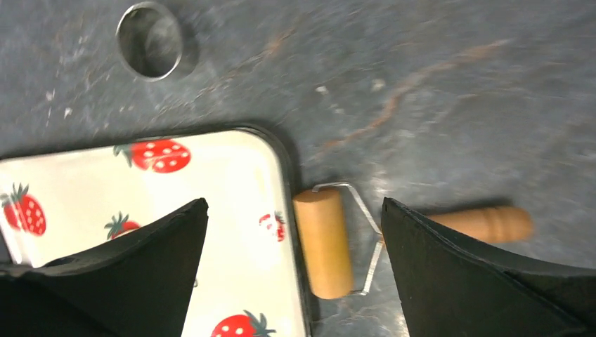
Should the jaws be shifted right to match up with the strawberry tray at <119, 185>? Write 1 for yes and 0 for no. 0
For the next grasp on the roller at <493, 225>, shift left or shift right? right
What's the depth of the roller at <493, 225> in this frame? 24.5 centimetres
How much more forward travel do the fingers need to be level with the strawberry tray? 11.1 centimetres
